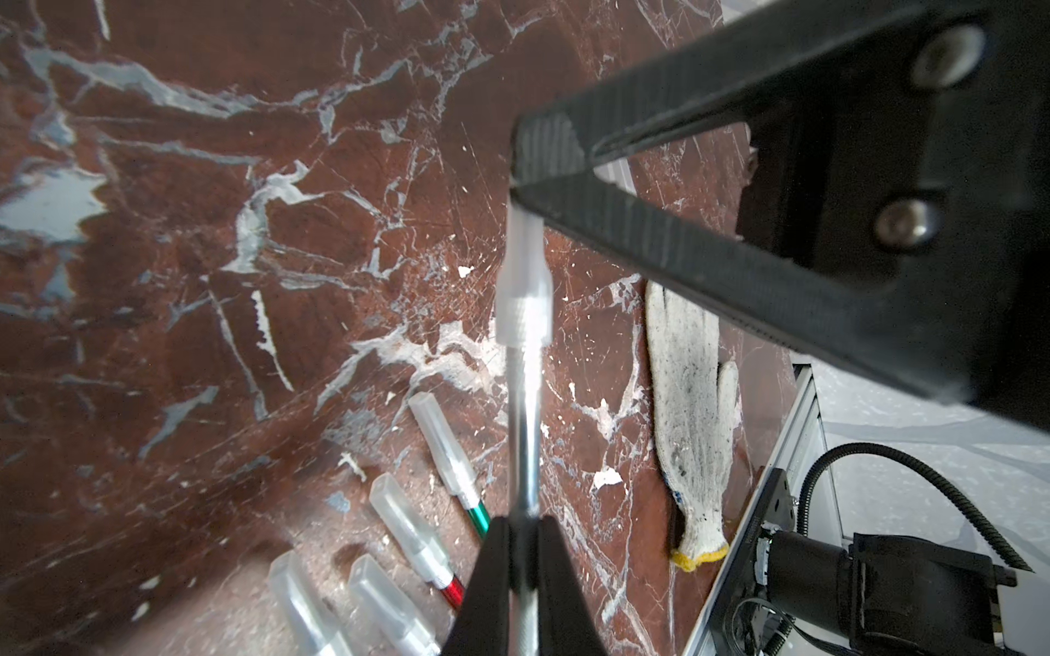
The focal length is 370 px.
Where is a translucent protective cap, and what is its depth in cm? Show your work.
Pixel: (450, 458)
Edge pixels: (419, 393), (473, 507)
Span in pixels = √((473 − 419)² + (507 − 393)²) = 126 px
Physical span ≈ 5.1 cm
Distance = focal length × physical span ÷ span in pixels = 370 × 5.1 ÷ 126 = 15.0 cm
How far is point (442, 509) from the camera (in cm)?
15.3
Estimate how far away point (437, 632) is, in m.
0.148
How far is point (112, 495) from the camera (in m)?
0.094
